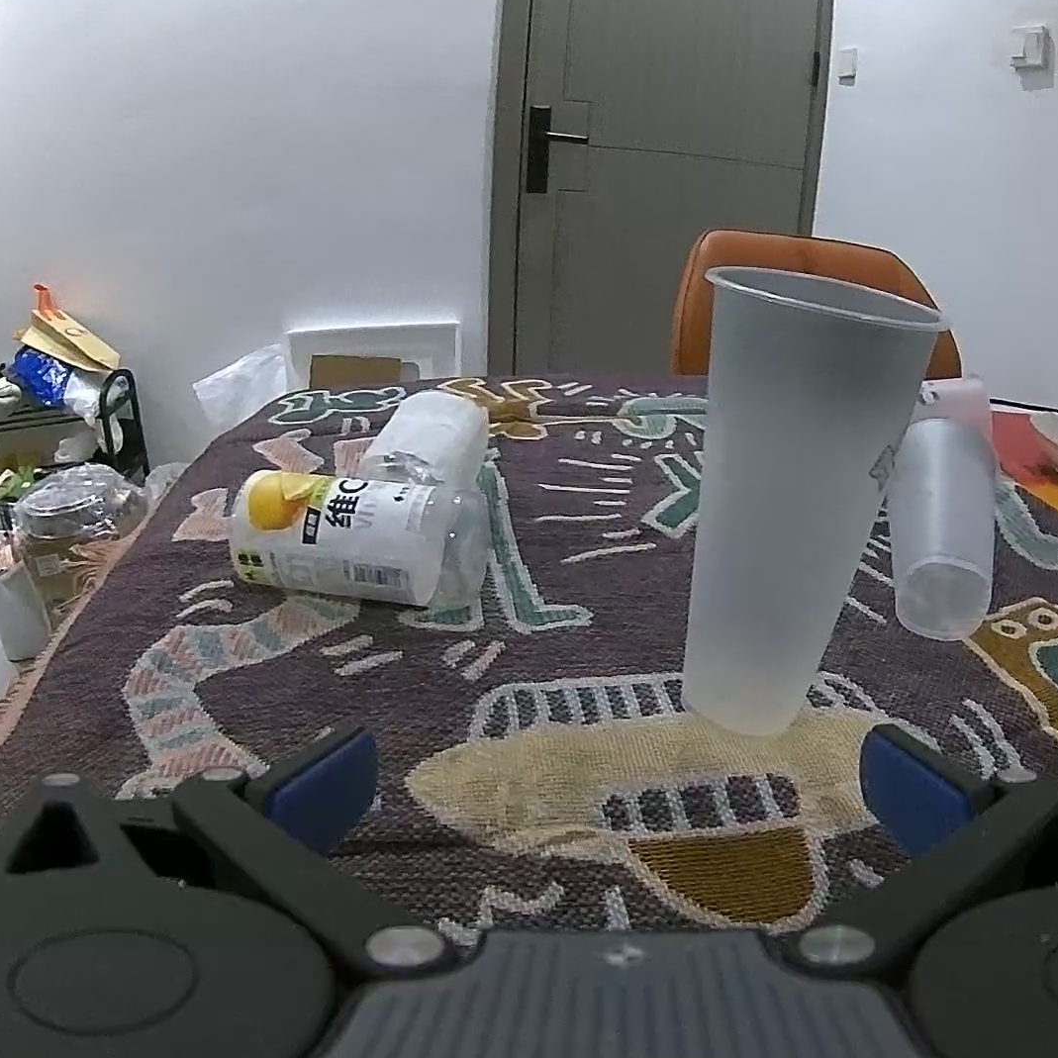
Input: What's the actual width across the labelled plastic bottle near (362, 539)? (Unit: cm) Digits only.
Output: 5.8
Input: how far apart the labelled plastic bottle near (362, 539) and the patterned cloth near (549, 781)
(Unit: cm) Digits only.
Output: 14.7
Input: How far off is the labelled plastic bottle near (362, 539) from whoever took this picture? (Unit: cm) Digits only.
Output: 33.4
